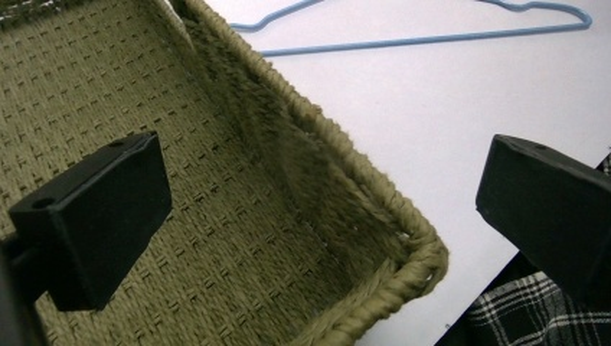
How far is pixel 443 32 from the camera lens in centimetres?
30.3

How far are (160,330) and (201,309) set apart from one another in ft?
0.079

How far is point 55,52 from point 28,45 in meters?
0.027

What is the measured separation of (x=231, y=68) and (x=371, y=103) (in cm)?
14.8

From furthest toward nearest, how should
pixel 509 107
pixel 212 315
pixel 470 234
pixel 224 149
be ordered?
pixel 509 107 > pixel 224 149 > pixel 470 234 > pixel 212 315

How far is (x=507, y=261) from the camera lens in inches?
7.87

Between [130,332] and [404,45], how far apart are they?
12.12 inches

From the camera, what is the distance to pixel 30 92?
0.827ft

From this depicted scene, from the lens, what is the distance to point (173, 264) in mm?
193

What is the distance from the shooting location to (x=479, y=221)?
212mm

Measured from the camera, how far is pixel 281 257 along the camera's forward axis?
0.649 ft

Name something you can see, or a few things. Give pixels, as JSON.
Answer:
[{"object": "hanger", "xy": [404, 43]}]

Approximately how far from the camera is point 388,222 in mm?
90

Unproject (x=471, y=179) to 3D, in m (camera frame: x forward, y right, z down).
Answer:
(0.227, 0.121, 0.004)

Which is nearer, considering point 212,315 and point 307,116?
point 307,116

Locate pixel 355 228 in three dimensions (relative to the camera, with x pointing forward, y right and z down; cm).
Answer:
(12.2, 1.9, 2.2)

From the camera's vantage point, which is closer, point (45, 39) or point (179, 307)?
point (179, 307)

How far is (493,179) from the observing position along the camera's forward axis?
0.282 ft
